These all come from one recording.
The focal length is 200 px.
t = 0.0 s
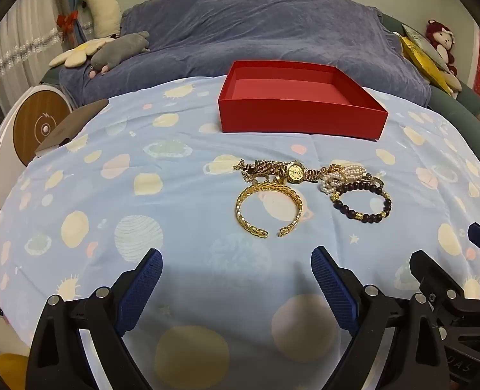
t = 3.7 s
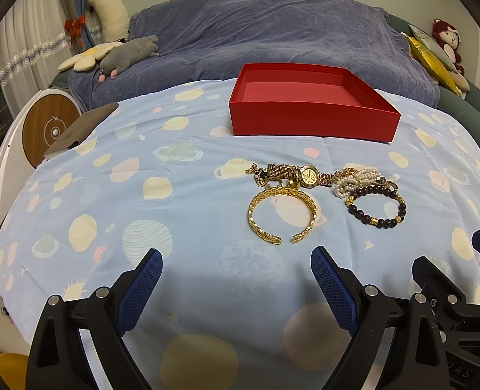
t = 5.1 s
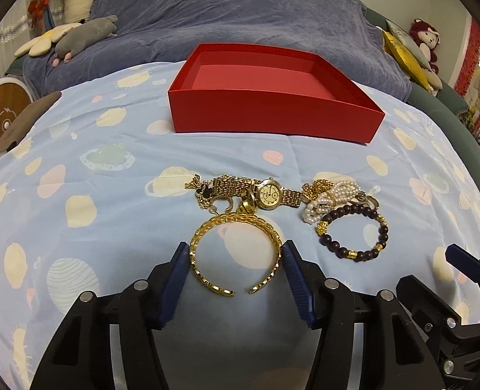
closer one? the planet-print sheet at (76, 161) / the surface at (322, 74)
the planet-print sheet at (76, 161)

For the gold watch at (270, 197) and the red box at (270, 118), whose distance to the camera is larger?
the red box

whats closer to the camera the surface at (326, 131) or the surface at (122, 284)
the surface at (122, 284)

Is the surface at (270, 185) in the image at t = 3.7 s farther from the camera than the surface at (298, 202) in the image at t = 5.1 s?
yes

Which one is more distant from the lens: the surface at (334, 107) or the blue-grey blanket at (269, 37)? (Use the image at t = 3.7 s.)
the blue-grey blanket at (269, 37)

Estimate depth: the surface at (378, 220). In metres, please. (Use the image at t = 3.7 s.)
0.147m

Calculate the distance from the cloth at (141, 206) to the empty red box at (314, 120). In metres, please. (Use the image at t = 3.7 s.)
0.225m

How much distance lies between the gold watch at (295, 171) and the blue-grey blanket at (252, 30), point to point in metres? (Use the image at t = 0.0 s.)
1.178m

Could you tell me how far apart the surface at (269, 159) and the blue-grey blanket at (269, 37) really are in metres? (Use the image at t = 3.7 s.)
1.128m

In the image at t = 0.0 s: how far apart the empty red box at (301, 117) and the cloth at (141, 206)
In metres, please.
0.216m

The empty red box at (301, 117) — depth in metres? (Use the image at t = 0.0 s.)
0.233m

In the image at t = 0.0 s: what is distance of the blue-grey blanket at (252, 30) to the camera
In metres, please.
0.878m

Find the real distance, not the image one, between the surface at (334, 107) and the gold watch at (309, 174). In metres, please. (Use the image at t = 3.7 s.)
0.100m

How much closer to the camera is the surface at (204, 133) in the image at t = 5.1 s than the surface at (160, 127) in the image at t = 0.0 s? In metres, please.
0.087m

